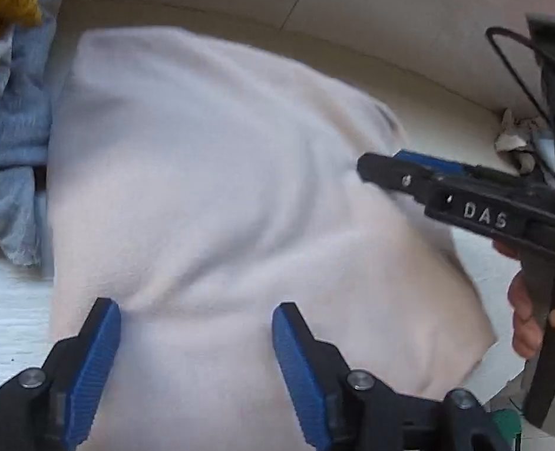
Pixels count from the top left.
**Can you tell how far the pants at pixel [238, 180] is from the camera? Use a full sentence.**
The pants at pixel [238, 180] has a depth from the camera of 175 millimeters.

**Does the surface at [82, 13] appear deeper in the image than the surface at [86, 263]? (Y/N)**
Y

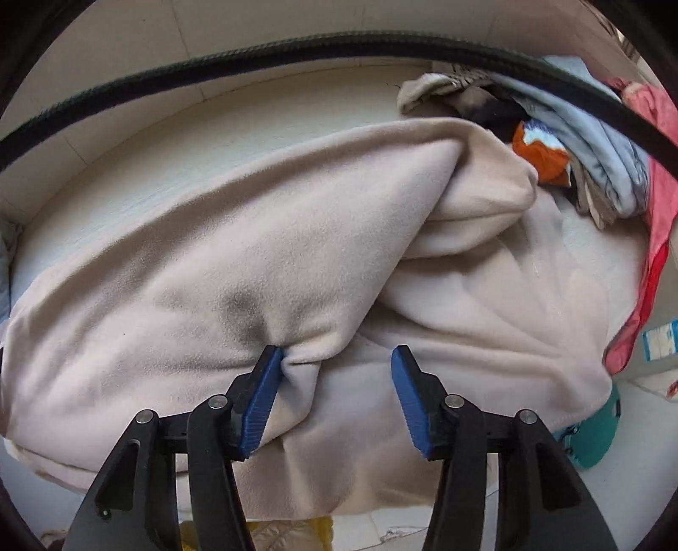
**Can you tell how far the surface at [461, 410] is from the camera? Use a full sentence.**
The surface at [461, 410] has a depth from the camera of 68 millimeters.

